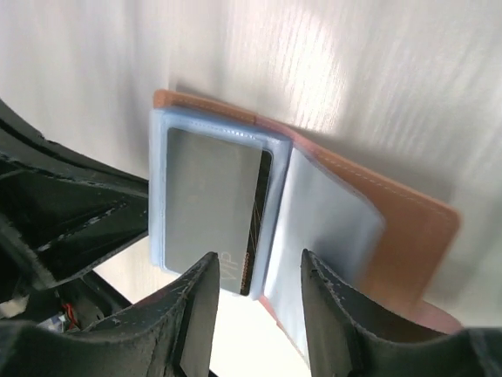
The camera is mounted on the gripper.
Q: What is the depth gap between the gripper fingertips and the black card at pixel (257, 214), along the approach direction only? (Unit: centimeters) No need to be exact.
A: 3 cm
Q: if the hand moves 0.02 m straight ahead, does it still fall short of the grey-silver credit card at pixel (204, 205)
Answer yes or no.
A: yes
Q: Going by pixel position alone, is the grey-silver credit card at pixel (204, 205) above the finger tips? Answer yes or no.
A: yes
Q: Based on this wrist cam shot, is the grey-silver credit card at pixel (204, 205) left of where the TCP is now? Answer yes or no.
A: yes
